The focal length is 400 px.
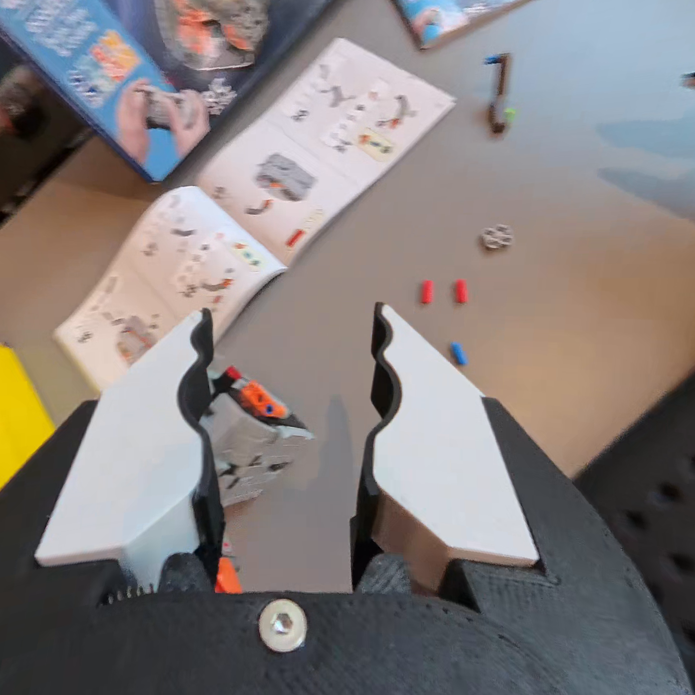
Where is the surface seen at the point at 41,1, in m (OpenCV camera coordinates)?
(-0.195, -0.220, 0.228)

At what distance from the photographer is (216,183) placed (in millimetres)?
331

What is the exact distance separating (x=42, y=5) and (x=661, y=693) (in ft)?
1.279

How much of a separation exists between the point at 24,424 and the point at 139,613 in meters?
0.319

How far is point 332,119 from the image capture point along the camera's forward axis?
1.100 ft

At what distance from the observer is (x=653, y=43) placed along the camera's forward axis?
1.021ft

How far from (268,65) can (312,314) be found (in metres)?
0.249

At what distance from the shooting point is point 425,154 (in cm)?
31.7

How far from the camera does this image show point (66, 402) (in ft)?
1.023

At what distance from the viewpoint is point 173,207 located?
1.042 feet

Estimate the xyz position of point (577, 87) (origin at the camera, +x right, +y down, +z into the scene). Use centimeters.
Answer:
(15.9, -18.7, 31.2)

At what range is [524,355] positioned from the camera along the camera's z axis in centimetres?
27.3

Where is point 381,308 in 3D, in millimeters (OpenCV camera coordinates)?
(10, -13, 137)

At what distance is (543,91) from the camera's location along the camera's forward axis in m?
0.315

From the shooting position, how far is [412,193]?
311 millimetres
